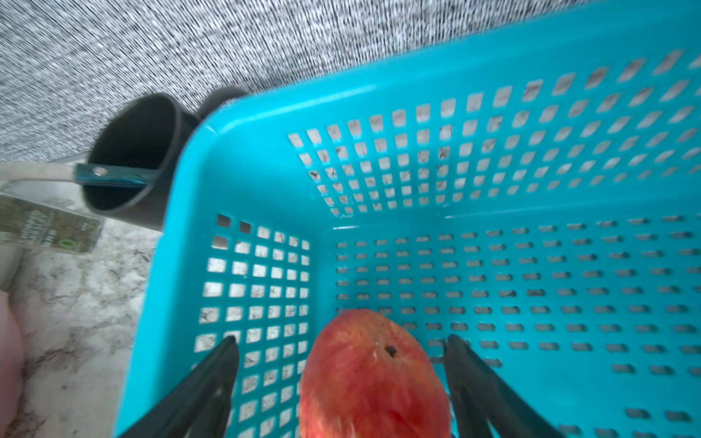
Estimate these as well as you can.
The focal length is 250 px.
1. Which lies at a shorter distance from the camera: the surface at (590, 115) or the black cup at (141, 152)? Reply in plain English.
Between the black cup at (141, 152) and the surface at (590, 115), the nearer to the camera turns out to be the surface at (590, 115).
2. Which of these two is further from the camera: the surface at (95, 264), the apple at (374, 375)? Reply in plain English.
Measured from the camera, the farther of the surface at (95, 264) and the apple at (374, 375) is the surface at (95, 264).
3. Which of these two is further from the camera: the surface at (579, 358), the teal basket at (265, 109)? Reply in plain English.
Of the surface at (579, 358) and the teal basket at (265, 109), the camera is farther from the surface at (579, 358).
